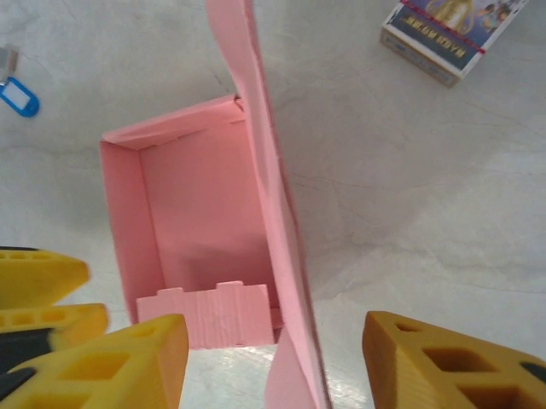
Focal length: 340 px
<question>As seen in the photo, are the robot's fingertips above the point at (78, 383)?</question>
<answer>Yes.</answer>
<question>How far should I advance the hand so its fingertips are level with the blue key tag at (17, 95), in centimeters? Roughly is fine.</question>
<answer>The blue key tag at (17, 95) is 25 centimeters ahead.</answer>
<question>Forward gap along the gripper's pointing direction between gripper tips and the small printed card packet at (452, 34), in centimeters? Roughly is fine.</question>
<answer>About 16 centimeters.</answer>
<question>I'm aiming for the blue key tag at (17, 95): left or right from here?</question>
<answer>left</answer>
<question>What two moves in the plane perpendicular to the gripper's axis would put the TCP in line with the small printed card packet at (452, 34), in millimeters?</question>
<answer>Aligning the claw with the small printed card packet at (452, 34) in the end effector's frame takes 107 millimeters to the right and 77 millimeters up.</answer>
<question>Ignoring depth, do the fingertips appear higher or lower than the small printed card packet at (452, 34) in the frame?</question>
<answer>In the frame, the fingertips appear lower than the small printed card packet at (452, 34).</answer>
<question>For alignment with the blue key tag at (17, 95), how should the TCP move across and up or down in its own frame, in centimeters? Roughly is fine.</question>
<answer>The alignment correction needed for the blue key tag at (17, 95) in the gripper's own frame is 23 centimeters to the left and 3 centimeters up.</answer>
